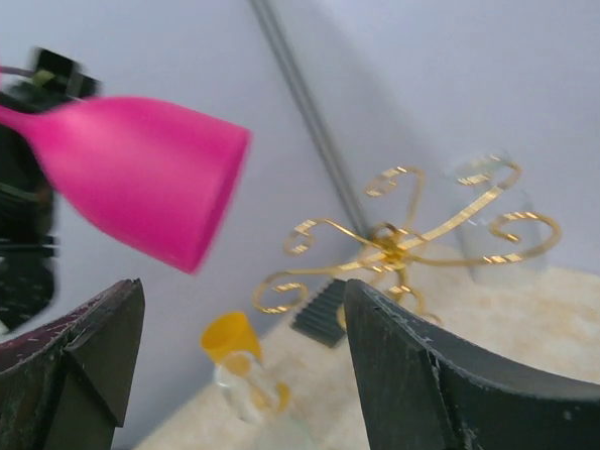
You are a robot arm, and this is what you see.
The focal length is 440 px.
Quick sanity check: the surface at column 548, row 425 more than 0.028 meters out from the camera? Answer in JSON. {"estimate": true}
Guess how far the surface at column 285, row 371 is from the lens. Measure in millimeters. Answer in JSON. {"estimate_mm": 785}
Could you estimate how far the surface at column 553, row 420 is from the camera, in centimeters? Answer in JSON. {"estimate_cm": 5.0}
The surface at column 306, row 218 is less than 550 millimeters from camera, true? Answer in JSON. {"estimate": false}
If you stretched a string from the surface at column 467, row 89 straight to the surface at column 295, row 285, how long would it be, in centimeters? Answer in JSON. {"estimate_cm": 53.2}
